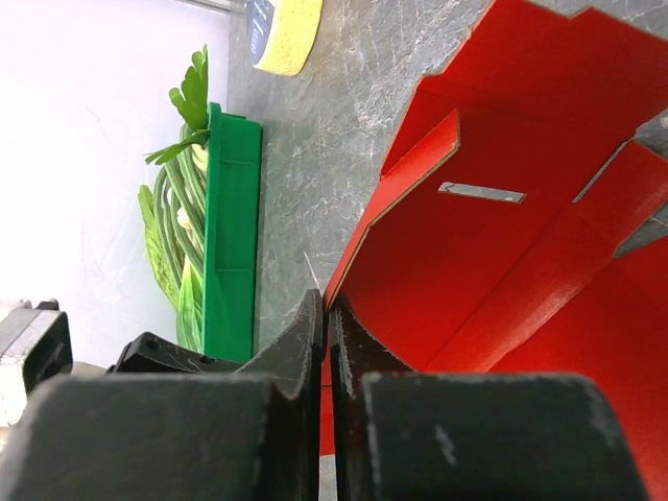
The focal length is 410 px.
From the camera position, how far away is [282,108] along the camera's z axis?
0.419m

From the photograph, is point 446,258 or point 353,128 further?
point 353,128

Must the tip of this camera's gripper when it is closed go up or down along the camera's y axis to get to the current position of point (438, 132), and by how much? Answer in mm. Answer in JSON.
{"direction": "up", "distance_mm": 50}

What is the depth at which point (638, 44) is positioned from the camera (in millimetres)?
99

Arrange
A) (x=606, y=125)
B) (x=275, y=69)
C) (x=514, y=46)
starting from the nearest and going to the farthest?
(x=514, y=46)
(x=606, y=125)
(x=275, y=69)

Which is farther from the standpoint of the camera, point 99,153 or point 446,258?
point 99,153

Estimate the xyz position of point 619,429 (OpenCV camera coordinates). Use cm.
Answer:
(2.3, 1.4, 3.2)

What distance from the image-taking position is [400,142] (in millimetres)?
115

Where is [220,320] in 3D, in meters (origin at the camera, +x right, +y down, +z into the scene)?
(-0.130, 0.081, 0.475)

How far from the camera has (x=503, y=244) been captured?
0.148 m

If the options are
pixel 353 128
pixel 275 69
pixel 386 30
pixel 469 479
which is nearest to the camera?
pixel 469 479

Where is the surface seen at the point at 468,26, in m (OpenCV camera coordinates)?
(0.065, -0.107, 0.193)

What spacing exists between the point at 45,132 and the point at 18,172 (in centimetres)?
7.2

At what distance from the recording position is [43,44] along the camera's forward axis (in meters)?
0.588

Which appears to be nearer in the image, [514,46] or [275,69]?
[514,46]

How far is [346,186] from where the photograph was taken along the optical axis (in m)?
0.297

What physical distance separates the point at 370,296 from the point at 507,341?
0.063 m

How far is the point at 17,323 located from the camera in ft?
0.613

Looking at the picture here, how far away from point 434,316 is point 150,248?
53.3 cm

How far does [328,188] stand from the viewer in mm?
323

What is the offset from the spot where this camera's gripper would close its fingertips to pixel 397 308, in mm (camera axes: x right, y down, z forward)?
(28, 4, 10)

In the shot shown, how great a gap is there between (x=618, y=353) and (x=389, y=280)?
7.7 cm

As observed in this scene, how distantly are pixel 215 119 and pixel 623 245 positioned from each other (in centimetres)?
40.0

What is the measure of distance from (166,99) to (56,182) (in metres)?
0.212

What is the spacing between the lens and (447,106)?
107 mm

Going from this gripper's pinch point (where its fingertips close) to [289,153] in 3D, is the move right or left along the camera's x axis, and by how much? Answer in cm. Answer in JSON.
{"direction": "left", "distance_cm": 3.9}

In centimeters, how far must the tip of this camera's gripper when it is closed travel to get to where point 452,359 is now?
7.3
